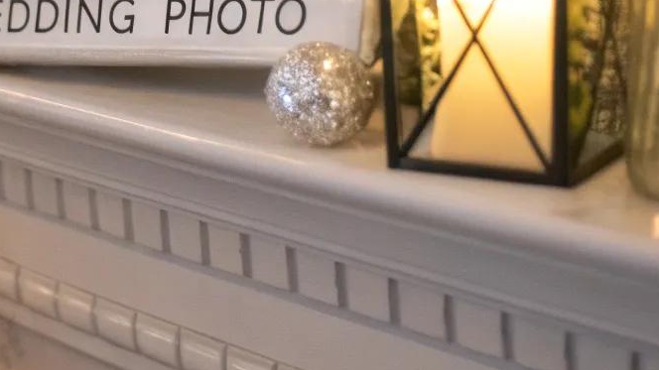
> Set the gripper width for the silver glitter ball ornament located at (321, 93): how wide is it? In inches, please.
About 2.3 inches
